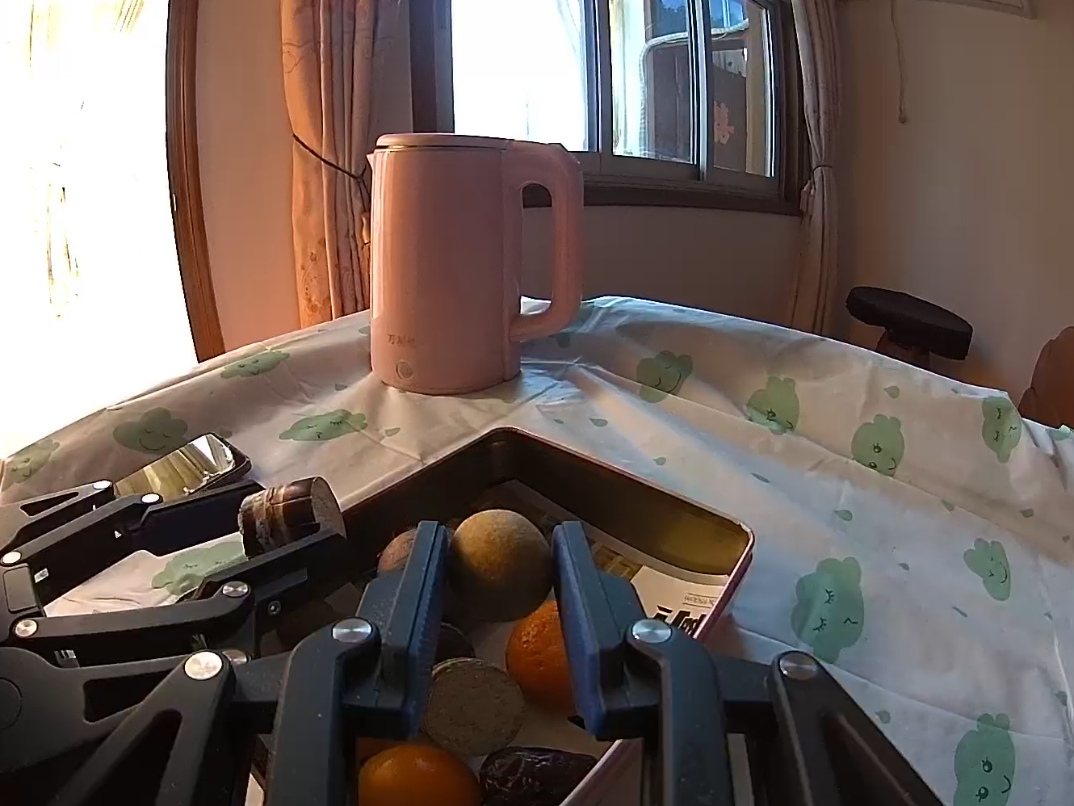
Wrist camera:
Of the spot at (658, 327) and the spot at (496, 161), the spot at (496, 161) is higher.
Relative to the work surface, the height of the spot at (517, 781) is 1.4 inches.
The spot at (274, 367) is 0.9 inches above the work surface.
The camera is 7.2 inches above the work surface.
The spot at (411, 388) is 0.0 inches above the work surface.
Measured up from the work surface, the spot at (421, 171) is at 7.0 inches.
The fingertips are 3.5 inches off the work surface.
